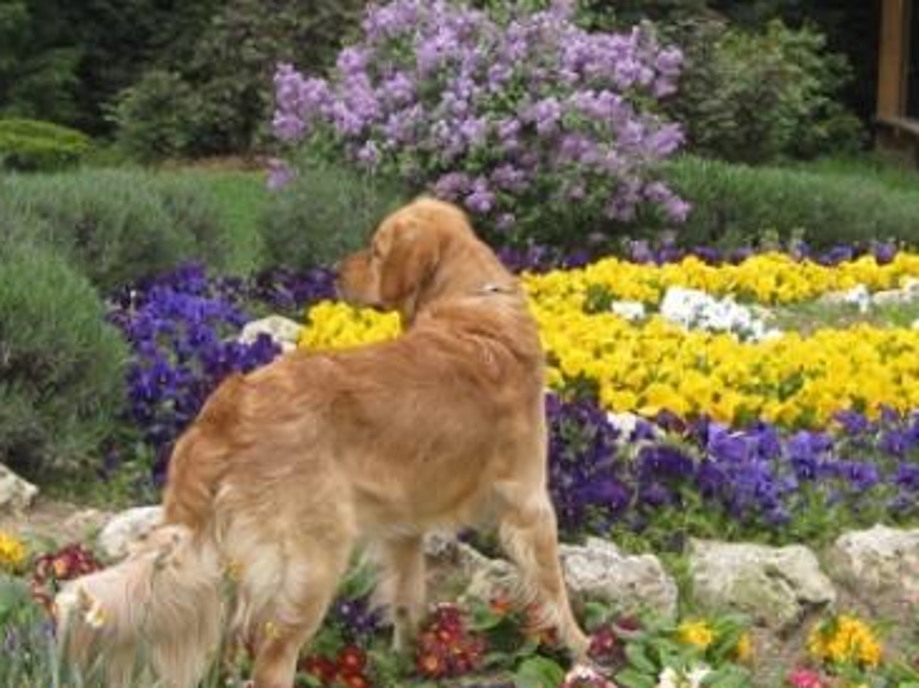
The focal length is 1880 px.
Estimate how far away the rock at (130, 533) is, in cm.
518.8
